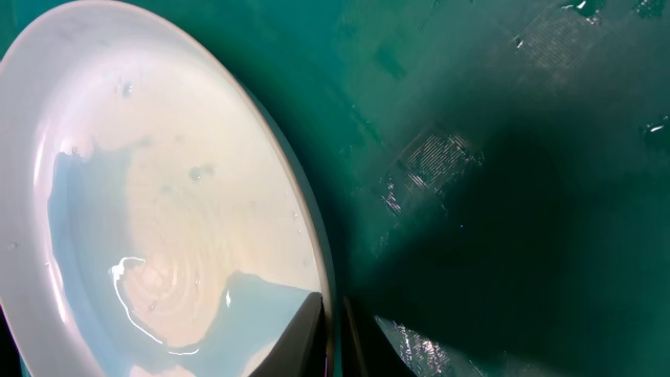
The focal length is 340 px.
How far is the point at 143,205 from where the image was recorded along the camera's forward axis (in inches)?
5.40

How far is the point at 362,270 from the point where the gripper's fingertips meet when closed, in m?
0.01

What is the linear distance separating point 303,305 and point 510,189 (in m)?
0.06

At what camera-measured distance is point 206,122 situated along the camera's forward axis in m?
0.12

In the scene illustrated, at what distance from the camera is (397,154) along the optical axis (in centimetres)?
9.3

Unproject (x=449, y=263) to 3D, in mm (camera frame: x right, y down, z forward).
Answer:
(32, 20, 91)

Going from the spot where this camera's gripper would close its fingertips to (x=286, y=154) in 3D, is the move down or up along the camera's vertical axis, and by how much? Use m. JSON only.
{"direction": "up", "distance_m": 0.045}

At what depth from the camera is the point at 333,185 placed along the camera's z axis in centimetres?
10.2

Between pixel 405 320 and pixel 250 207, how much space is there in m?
0.06

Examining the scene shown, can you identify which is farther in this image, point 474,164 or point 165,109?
point 165,109

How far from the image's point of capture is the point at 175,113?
123mm

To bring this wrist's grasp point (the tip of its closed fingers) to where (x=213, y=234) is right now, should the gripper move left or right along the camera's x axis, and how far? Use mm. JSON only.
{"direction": "left", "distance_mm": 43}

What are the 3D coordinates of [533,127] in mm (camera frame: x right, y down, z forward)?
(47, -14, 79)

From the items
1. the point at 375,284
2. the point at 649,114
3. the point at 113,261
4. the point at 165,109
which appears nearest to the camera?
the point at 649,114

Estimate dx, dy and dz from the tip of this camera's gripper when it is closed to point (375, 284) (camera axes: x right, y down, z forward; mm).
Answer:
(13, -6, 6)

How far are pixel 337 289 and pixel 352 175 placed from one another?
0.119ft

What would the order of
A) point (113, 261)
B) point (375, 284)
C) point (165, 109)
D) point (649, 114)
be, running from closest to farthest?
point (649, 114)
point (375, 284)
point (165, 109)
point (113, 261)

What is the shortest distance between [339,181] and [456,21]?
2.04 inches

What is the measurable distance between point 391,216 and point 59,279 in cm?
17.7

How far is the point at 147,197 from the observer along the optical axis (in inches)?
5.34

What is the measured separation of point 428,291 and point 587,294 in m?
0.04

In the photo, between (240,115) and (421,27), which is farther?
(240,115)

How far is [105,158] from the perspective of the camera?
144 millimetres

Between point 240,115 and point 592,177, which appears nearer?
point 592,177

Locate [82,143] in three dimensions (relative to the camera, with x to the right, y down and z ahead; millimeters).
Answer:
(-110, -19, 148)

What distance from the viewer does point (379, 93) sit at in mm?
93

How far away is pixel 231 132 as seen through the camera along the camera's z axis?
0.372 feet
